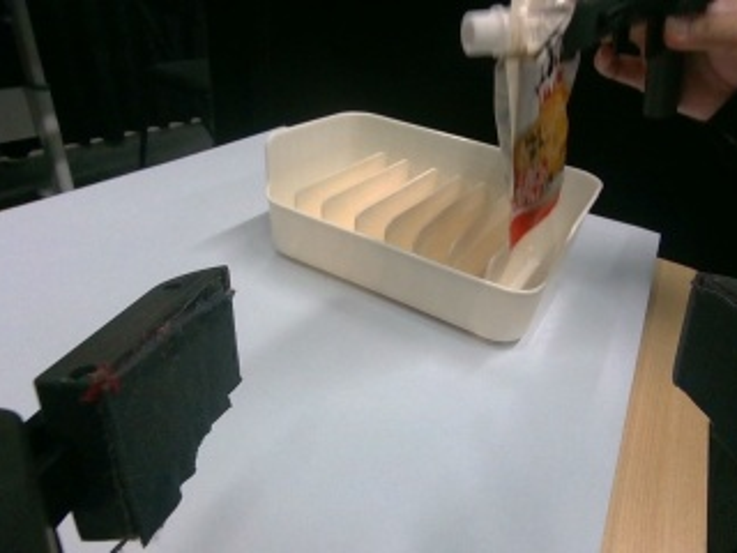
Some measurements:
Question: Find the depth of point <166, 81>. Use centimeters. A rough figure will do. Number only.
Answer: 181

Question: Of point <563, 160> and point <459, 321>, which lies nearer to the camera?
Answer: point <563, 160>

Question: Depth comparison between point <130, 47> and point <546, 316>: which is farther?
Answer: point <130, 47>

